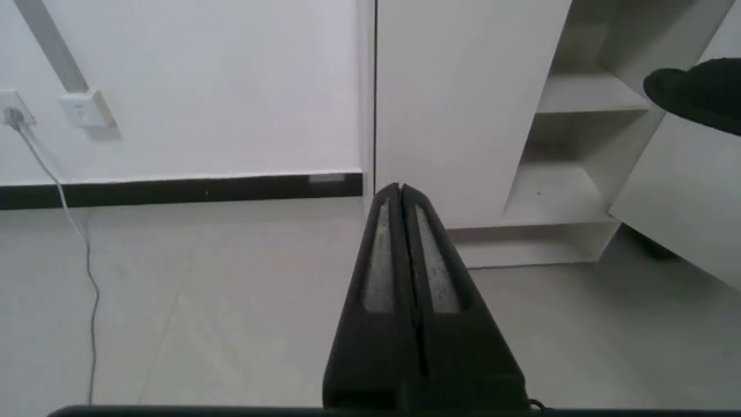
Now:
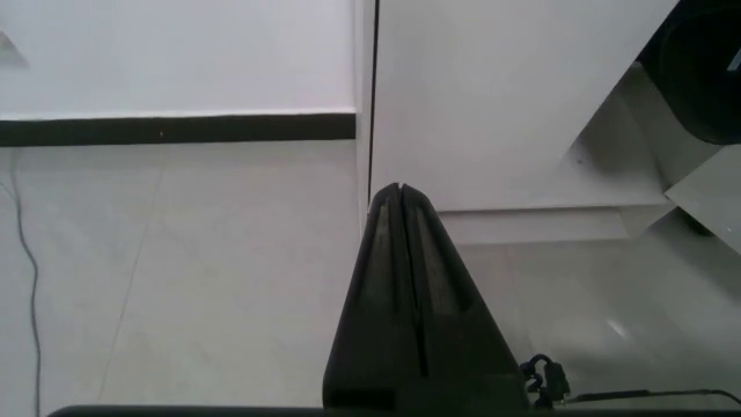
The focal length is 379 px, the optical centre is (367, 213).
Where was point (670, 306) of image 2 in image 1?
[641, 314]
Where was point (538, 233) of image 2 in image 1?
[518, 258]
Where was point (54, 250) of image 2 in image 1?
[114, 281]
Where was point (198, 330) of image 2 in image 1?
[231, 340]
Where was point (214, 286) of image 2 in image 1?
[246, 306]
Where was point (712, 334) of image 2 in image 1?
[681, 335]
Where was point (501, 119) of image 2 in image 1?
[465, 144]
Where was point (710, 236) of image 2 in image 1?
[667, 259]
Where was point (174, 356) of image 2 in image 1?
[210, 361]
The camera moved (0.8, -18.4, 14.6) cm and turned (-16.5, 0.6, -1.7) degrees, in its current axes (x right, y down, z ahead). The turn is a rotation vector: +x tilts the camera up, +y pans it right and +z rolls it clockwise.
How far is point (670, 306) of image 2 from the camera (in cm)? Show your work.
Same point in image 1: (641, 314)
Lens distortion: small
Corrected for the turn = (641, 314) rotated by (16.5, -0.6, 1.7) degrees = (624, 210)
Parallax in y = 210 - 306 = -96 px
Pixels from centre = 210 - 213 = -3 px
Depth = (focal length × move down - pixels from centre × move ahead) / parallax = (379 × (-18.4) - (-3) × 14.6) / (-96) = (-6973.6 - (-43.8)) / (-96) = -6929.8 / (-96) = 72.2 cm
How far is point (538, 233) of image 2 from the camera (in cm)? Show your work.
Same point in image 1: (518, 258)
Lens distortion: small
Corrected for the turn = (518, 258) rotated by (16.5, -0.6, 1.7) degrees = (514, 153)
Parallax in y = 153 - 233 = -80 px
Pixels from centre = 153 - 213 = -60 px
Depth = (focal length × move down - pixels from centre × move ahead) / parallax = (379 × (-18.4) - (-60) × 14.6) / (-80) = (-6973.6 - (-876)) / (-80) = -6097.6 / (-80) = 76.2 cm
